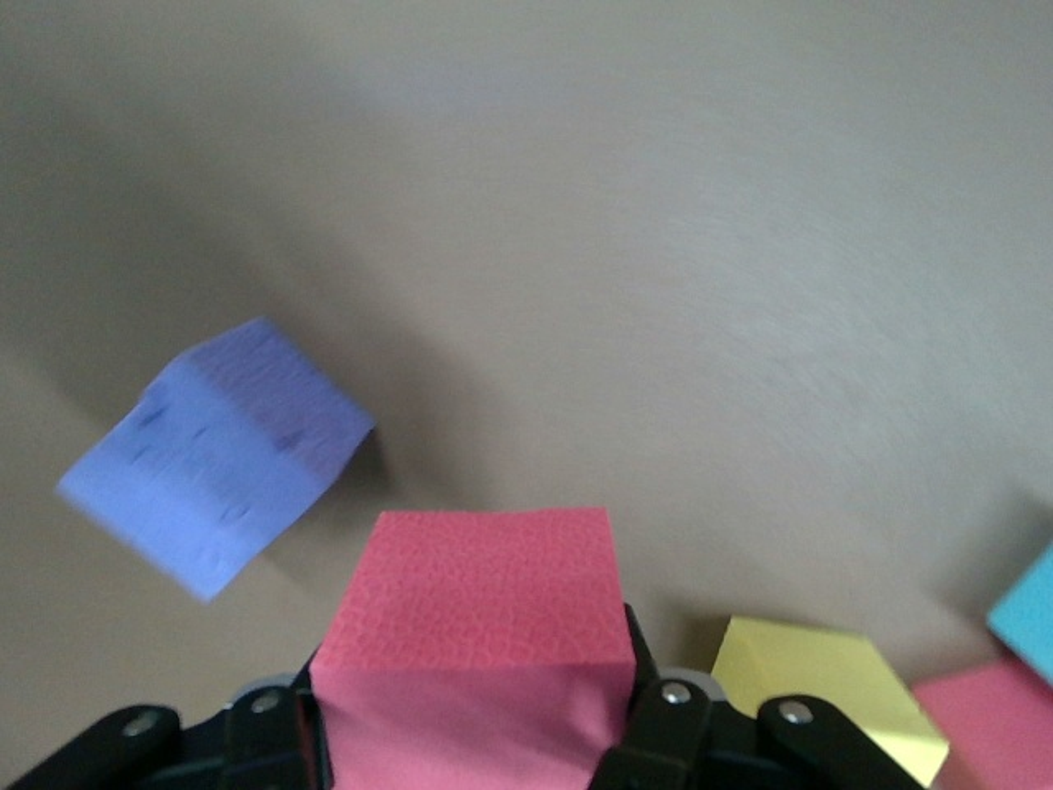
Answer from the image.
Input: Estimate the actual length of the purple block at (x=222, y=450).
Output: 8.3 cm.
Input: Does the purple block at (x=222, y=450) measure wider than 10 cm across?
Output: No.
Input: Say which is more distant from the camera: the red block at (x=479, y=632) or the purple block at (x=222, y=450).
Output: The purple block.
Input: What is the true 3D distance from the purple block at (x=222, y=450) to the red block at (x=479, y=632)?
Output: 10.8 cm.
